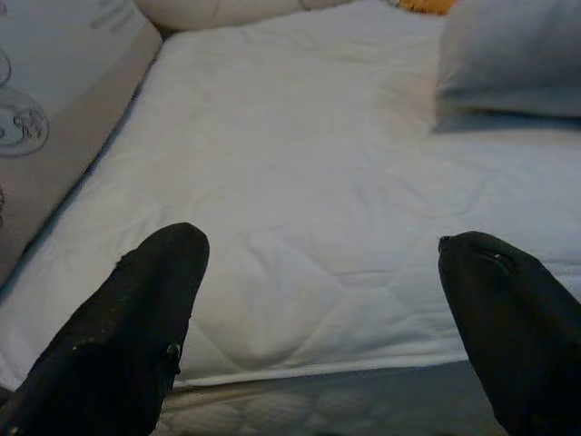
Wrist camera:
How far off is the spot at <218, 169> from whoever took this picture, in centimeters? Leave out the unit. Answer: 47.8
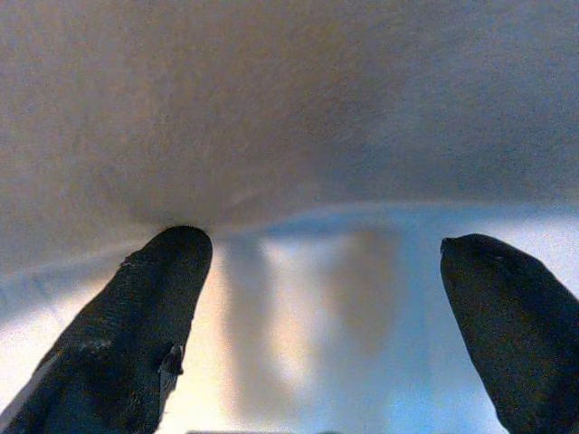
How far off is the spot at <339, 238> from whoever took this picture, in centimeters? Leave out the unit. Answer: 10.2
